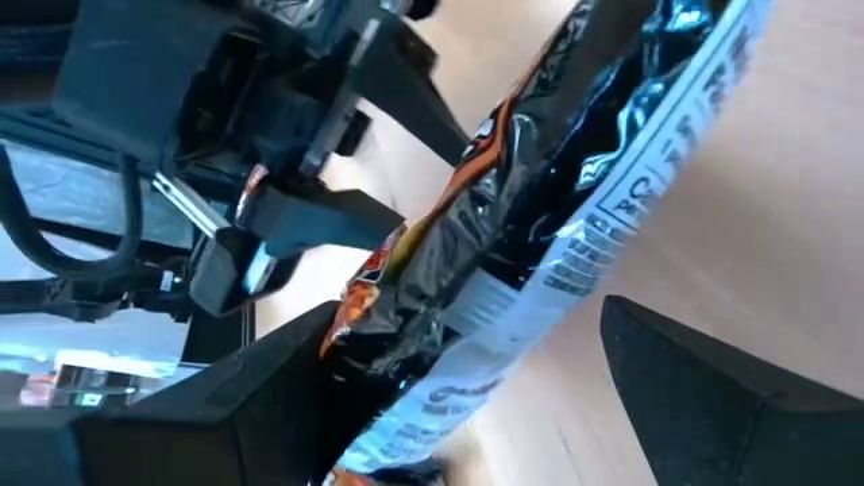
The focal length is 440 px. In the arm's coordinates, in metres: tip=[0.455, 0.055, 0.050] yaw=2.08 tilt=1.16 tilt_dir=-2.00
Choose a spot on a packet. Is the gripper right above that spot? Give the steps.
Packet: pixel (478, 277)
Where the gripper would land: (597, 347)
Error right in the image ≈ 0.028 m, ignoring height (the point only appears left of the landing spot because of the viewpoint)
Error up in the image ≈ -0.004 m
Image right, in the arm's axes = (cos(yaw), sin(yaw)) = (cos(2.08), sin(2.08)) = (-0.487, 0.873)
Image up, in the arm's axes = (-sin(yaw), cos(yaw)) = (-0.873, -0.487)
Move = error right × image right + error up × image up = 0.028 × (-0.487, 0.873) + (-0.004) × (-0.873, -0.487) = (-0.010, 0.026) m
Target = tip + move = (0.455, 0.055) + (-0.010, 0.026) = (0.445, 0.081) m
Length of the move = √((-0.010)² + 0.026²) = 0.028 m
Lined up (within 0.02 m)? 0.028 ≥ 0.02, so no
